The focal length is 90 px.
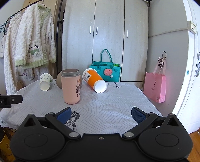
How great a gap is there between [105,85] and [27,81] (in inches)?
52.47

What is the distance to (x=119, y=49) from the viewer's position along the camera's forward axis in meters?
1.019

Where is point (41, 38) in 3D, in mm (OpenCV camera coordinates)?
(-566, -460, 663)

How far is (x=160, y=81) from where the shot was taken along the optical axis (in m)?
0.733

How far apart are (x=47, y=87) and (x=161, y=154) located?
1.495 feet

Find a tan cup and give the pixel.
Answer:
(60, 80)

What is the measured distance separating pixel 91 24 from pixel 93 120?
3.321 ft

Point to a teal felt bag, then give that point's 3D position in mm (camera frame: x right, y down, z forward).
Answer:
(106, 71), at (50, -146, 862)

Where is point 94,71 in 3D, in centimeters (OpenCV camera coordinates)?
(-3.2, -7.9, 46.8)

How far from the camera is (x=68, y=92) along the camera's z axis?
0.288m

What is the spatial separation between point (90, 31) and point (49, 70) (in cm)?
67.9

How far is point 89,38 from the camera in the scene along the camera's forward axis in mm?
929

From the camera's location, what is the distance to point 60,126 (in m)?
0.062

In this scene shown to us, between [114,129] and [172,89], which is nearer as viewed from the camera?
[114,129]

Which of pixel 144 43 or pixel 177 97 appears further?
pixel 144 43

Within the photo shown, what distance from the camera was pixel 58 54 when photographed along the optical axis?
1.019 metres

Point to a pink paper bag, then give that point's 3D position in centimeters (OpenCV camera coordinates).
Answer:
(155, 87), at (55.0, 0.7, 82.0)

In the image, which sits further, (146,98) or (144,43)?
(144,43)

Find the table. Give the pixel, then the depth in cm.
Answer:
(112, 106), 32.4 cm

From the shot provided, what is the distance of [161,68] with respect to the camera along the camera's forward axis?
2.558 feet

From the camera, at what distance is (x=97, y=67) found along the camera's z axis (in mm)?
861
